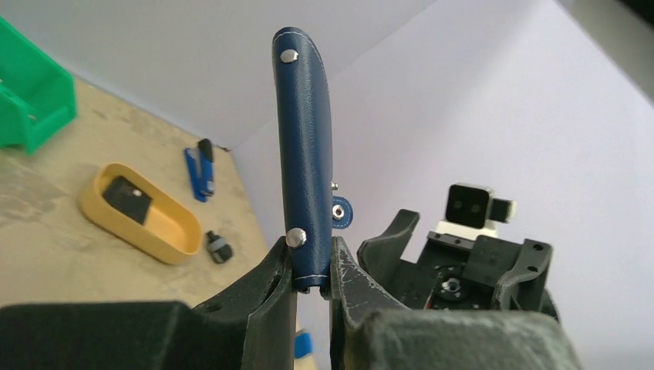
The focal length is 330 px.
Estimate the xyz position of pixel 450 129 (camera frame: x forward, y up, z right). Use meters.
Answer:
(0.791, 0.142, 0.285)

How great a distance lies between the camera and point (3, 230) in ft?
1.185

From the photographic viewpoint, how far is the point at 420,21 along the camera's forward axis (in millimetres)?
891

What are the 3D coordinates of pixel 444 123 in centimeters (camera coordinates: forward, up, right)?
(80.0, 15.6, 27.3)

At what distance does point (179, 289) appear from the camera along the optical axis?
528 mm

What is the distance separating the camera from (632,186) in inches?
25.40

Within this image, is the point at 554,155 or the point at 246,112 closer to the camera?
the point at 554,155

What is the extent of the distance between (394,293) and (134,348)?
0.923 ft

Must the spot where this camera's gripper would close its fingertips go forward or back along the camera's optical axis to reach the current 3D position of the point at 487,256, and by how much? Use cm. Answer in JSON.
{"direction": "forward", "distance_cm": 14.2}

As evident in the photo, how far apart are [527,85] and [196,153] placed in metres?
0.776

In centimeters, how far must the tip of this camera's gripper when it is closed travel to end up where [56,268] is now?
40.3

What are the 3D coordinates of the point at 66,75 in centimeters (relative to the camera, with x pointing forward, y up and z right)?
(46.0, 15.9, -37.3)

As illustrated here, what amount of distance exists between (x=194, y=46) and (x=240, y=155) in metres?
0.371

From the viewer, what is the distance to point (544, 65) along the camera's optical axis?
29.55 inches

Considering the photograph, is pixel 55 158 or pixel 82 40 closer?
pixel 55 158

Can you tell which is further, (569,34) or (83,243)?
(569,34)

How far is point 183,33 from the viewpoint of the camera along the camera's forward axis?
0.654 meters

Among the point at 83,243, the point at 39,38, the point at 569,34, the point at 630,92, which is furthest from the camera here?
the point at 569,34

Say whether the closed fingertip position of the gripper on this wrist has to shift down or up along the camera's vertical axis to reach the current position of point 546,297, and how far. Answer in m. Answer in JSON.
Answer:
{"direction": "down", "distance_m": 0.084}

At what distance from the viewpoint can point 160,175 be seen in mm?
649

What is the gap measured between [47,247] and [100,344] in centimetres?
48.4

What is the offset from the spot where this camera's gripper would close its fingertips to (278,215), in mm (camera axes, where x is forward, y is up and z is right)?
(750, -48, -138)

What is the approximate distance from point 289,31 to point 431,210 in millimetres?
683

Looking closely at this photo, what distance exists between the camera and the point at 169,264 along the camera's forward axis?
0.535 m

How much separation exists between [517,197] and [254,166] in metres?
0.686

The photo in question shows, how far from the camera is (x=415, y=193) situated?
78.3cm

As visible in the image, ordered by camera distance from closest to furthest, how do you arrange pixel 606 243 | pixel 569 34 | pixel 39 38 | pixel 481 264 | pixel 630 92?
pixel 481 264, pixel 39 38, pixel 606 243, pixel 630 92, pixel 569 34
